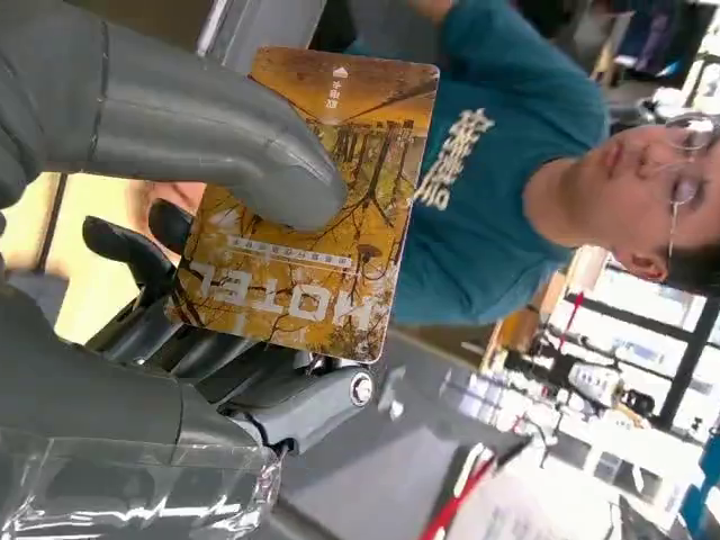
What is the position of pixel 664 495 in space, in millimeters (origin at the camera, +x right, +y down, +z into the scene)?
(2707, 2016, 4430)

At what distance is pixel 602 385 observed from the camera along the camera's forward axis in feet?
11.996

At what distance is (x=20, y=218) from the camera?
367 millimetres

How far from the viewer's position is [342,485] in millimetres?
3370

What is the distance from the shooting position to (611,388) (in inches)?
143.05

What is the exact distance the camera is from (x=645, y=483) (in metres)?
4.481

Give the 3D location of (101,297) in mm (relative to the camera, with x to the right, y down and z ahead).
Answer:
(-247, 26, 450)

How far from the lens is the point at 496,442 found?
125.42 inches

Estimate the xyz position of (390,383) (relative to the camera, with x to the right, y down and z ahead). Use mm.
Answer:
(214, 808, 3482)

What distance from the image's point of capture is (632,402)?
11.924ft

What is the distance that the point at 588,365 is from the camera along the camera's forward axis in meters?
3.734

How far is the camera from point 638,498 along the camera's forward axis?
14.802 ft
